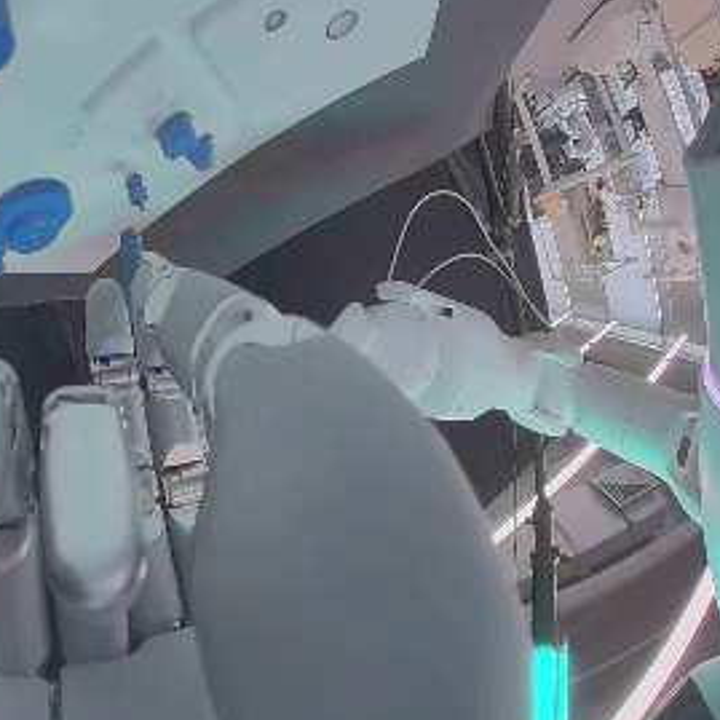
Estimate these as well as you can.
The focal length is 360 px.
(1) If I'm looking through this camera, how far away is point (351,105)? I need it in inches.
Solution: 13.1 in or so.
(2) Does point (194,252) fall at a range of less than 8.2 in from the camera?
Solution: No
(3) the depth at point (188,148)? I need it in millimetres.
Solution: Estimated at 204 mm.
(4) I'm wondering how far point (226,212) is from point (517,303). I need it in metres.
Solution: approx 0.562 m
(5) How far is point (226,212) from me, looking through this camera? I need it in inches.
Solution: It's about 16.7 in away.
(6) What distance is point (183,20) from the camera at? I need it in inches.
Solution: I'd say 5.4 in.
